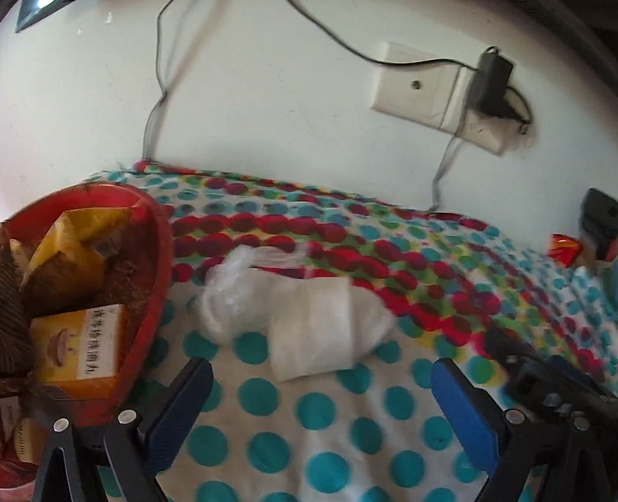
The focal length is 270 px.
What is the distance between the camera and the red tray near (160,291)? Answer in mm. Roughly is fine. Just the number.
145
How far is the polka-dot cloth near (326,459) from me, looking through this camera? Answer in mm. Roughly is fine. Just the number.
116
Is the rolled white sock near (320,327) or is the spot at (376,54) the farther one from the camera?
spot at (376,54)
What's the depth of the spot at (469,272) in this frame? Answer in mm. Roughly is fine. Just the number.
261
